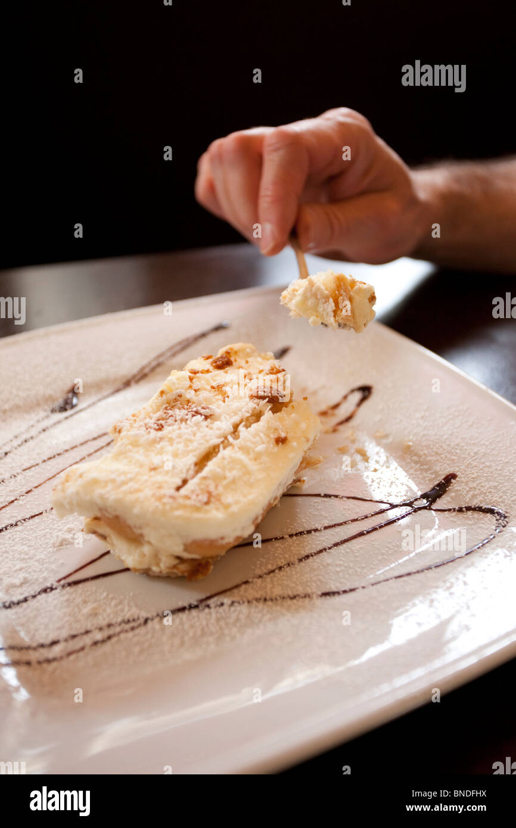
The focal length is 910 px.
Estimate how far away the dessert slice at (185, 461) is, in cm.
34.0
